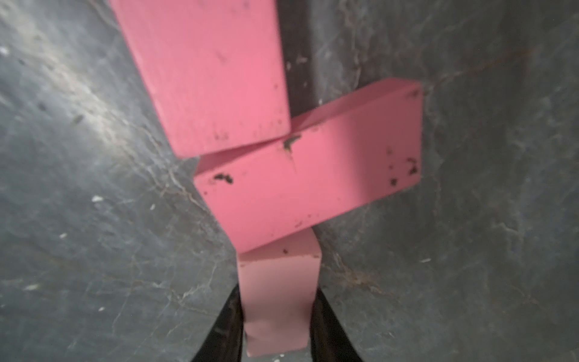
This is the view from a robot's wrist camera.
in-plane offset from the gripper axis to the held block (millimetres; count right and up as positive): [-1, 25]
